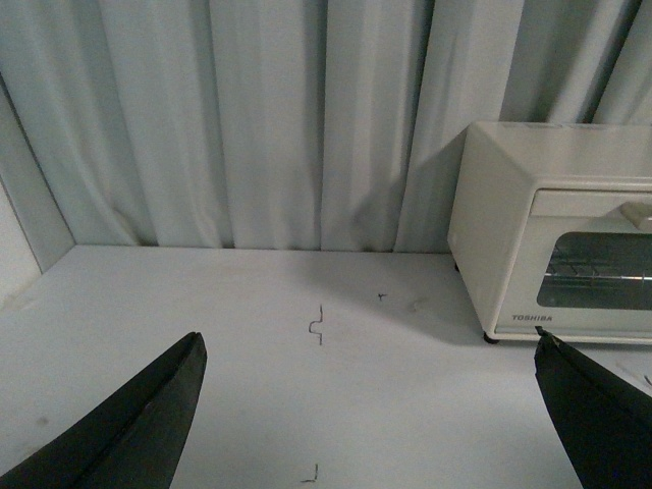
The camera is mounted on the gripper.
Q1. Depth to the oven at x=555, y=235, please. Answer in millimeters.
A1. Approx. 360 mm.

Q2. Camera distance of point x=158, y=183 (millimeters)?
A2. Approx. 551 mm.

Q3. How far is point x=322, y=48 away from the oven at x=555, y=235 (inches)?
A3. Approx. 12.4 in.

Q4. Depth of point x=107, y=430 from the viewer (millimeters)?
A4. Approx. 67 mm.

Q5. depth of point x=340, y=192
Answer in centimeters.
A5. Approx. 55.3 cm.

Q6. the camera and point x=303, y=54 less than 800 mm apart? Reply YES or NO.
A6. YES.

